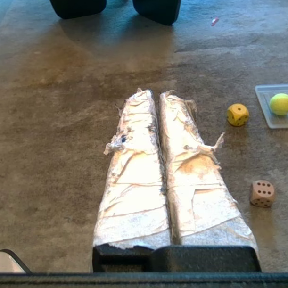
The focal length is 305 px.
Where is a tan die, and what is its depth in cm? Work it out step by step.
Location: (262, 194)
Edges: (262, 180), (262, 207)
Apparent size = 207 - 180 = 27 px
Actual size ≈ 6.7 cm
Depth = focal length × actual size / apparent size = 305 × 6.7 / 27 = 75.7 cm
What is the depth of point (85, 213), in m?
0.775
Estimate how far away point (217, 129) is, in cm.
92.0
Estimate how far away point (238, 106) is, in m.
0.906
